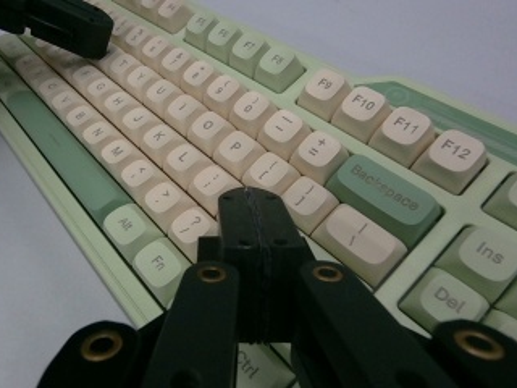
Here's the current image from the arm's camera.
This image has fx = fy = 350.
**Question:** Could a parallel gripper set to 0.3 inches close around the Backspace key near (383, 198)? True or false?
**Answer:** false

**Question:** Give an estimate of the overall length of the Backspace key near (383, 198). In inches, please.
**Answer:** 1.4 inches

**Question:** camera to the Backspace key near (383, 198) distance pls
In inches, please.
**Answer:** 4.8 inches

